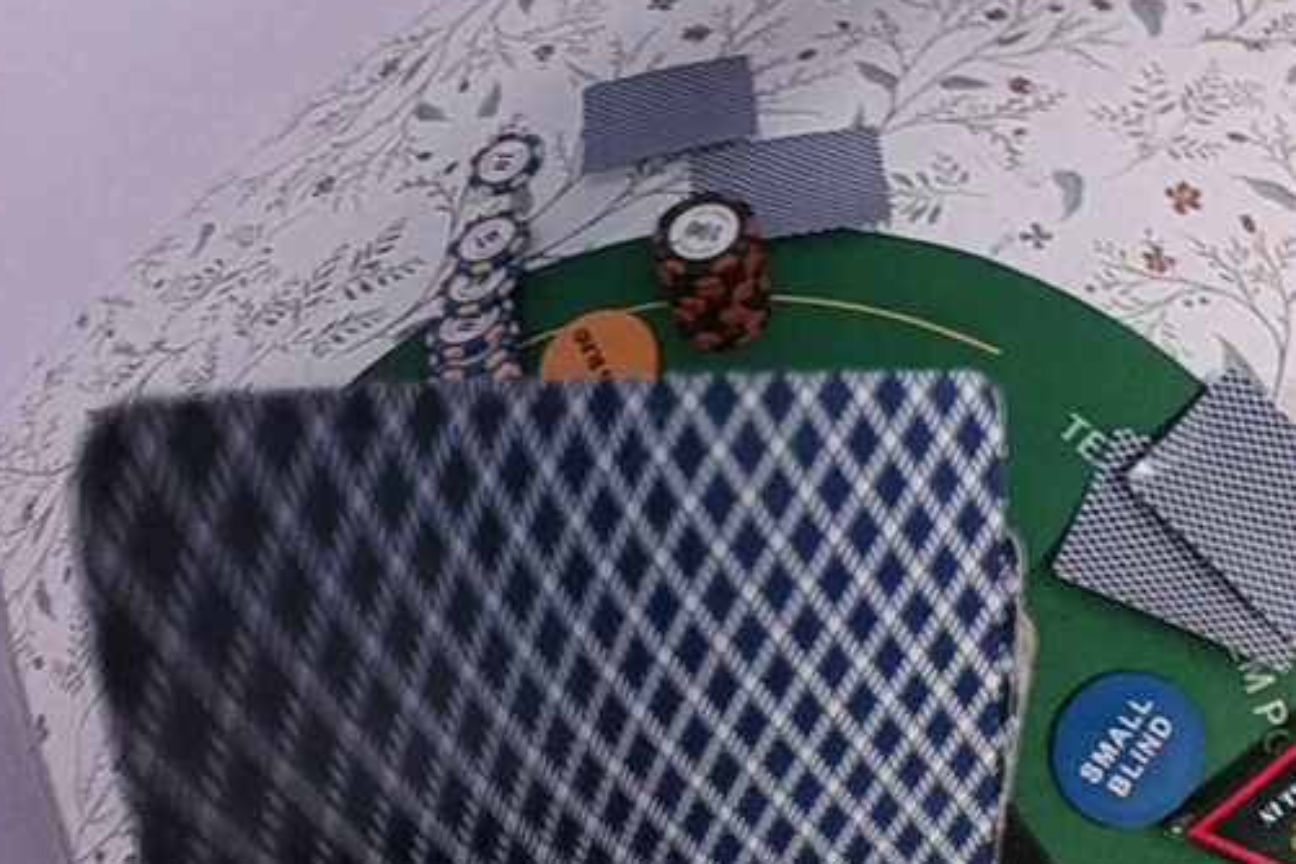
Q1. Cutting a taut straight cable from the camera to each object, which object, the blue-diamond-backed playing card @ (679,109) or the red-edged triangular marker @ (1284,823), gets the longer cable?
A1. the blue-diamond-backed playing card

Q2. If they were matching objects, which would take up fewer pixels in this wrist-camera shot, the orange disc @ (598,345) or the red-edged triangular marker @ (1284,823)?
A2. the orange disc

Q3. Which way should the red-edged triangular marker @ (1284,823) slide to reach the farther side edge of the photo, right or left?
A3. left

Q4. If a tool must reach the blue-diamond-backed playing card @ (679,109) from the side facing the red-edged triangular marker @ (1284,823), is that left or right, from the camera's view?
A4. right

